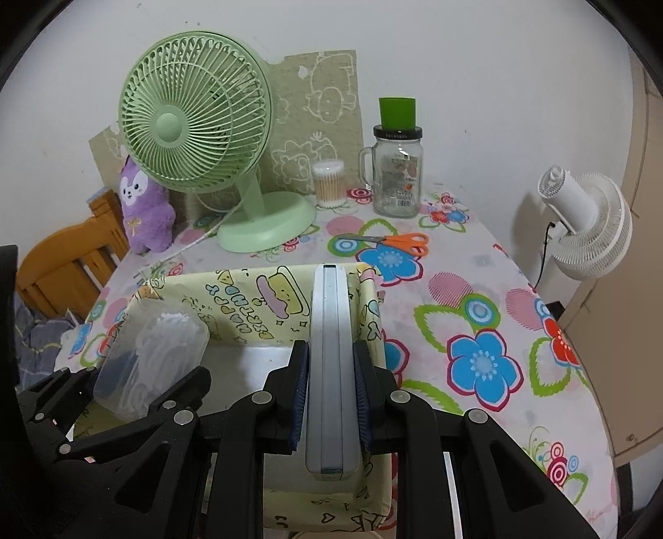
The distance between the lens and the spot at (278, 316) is 0.192 meters.
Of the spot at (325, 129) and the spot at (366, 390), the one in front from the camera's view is the spot at (366, 390).
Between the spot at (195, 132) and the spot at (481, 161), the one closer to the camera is the spot at (195, 132).
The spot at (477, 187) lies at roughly 0.501 meters from the camera.
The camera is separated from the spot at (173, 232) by 0.459 meters.
